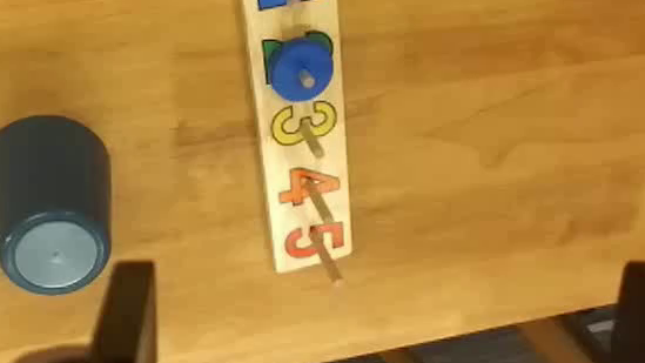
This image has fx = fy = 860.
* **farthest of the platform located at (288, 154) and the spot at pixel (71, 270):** platform located at (288, 154)
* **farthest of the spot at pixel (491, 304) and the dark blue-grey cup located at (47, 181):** spot at pixel (491, 304)
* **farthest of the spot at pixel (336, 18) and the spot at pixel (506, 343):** spot at pixel (506, 343)
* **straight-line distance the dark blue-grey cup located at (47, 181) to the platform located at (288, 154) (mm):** 155
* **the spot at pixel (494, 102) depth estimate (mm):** 568
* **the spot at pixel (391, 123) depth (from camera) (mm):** 551
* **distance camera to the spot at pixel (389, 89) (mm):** 537
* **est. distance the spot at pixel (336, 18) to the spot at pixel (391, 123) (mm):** 87
